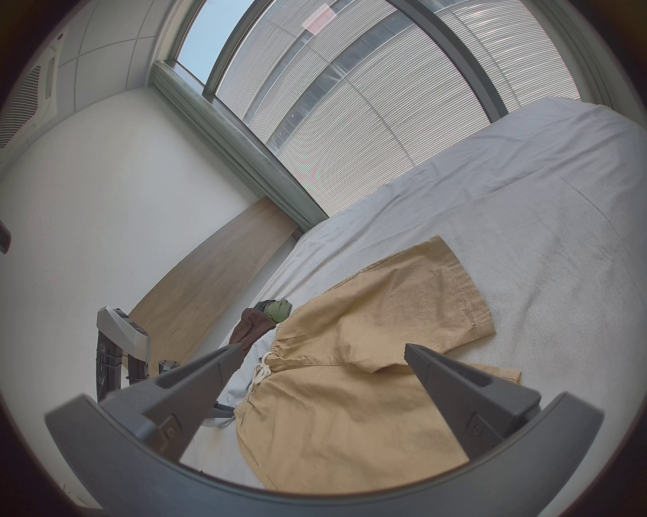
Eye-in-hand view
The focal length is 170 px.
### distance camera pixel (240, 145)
It's about 1103 millimetres away.

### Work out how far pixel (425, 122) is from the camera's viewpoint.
Around 732 millimetres.

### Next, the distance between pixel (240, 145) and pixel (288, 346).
It comes to 1399 millimetres.

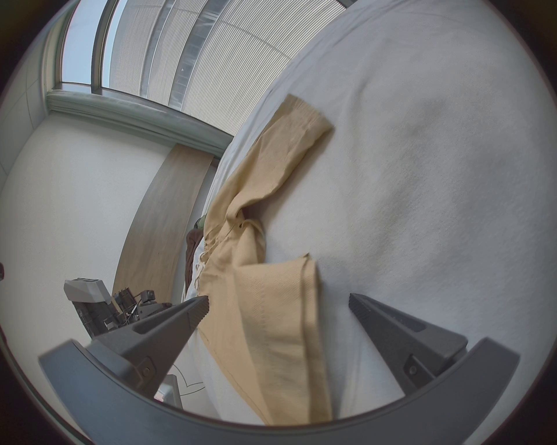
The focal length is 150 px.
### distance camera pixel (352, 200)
It's about 95 millimetres away.

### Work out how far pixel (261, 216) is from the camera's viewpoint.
Around 210 millimetres.

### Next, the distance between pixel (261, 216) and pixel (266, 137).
It comes to 187 millimetres.

